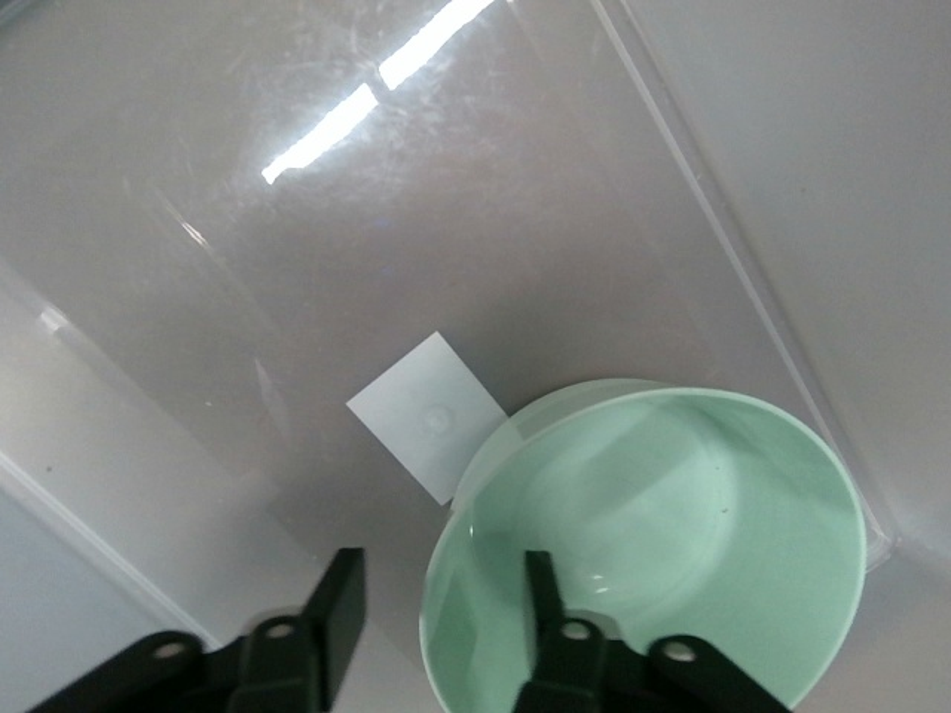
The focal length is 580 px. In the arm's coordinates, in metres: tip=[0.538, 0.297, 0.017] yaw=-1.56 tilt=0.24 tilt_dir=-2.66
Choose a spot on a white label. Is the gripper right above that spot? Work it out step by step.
White label: at (433, 415)
Where the gripper would land: (443, 580)
Offset right in the image ≈ -0.001 m
Offset up in the image ≈ 0.041 m
Image right, in the arm's axes = (cos(yaw), sin(yaw)) = (cos(-1.56), sin(-1.56)) = (0.011, -1.000)
Image up, in the arm's axes = (-sin(yaw), cos(yaw)) = (1.000, 0.011)
Move = offset right × image right + offset up × image up = -0.001 × (0.011, -1.000) + 0.041 × (1.000, 0.011) = (0.041, 0.001) m
New position = tip + move = (0.538, 0.297) + (0.041, 0.001) = (0.579, 0.298) m
Length of the move = √(0.041² + 0.001²) = 0.041 m
Lined up (within 0.02 m)? 0.041 ≥ 0.02, so no
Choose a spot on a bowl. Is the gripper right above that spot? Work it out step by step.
Bowl: at (669, 520)
Where the gripper would land: (443, 580)
Offset right in the image ≈ 0.079 m
Offset up in the image ≈ -0.004 m
Image right, in the arm's axes = (cos(yaw), sin(yaw)) = (cos(-1.56), sin(-1.56)) = (0.011, -1.000)
Image up, in the arm's axes = (-sin(yaw), cos(yaw)) = (1.000, 0.011)
Move = offset right × image right + offset up × image up = 0.079 × (0.011, -1.000) + (-0.004) × (1.000, 0.011) = (-0.003, -0.079) m
New position = tip + move = (0.538, 0.297) + (-0.003, -0.079) = (0.535, 0.218) m
Length of the move = √((-0.003)² + (-0.079)²) = 0.079 m
Lined up (within 0.02 m)? 0.079 ≥ 0.02, so no
